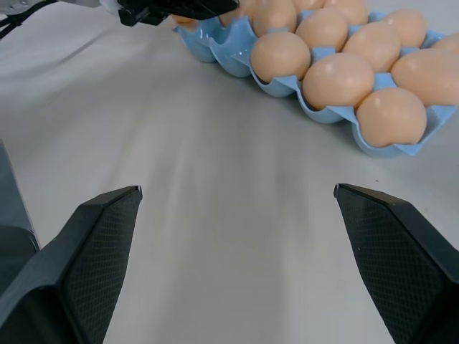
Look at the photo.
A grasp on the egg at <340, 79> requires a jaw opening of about 46 mm.
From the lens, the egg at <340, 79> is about 184 mm away.
